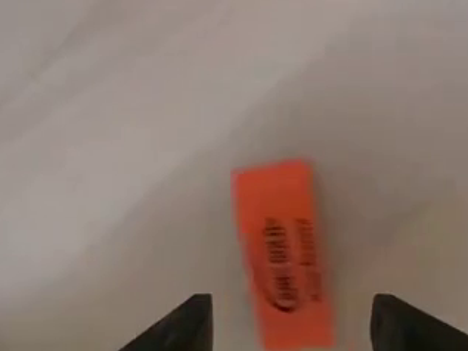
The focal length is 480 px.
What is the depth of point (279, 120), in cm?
12.6
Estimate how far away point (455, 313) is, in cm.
12.8
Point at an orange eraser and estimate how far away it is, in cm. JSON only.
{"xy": [278, 224], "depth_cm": 12.1}
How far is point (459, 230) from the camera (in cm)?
12.5
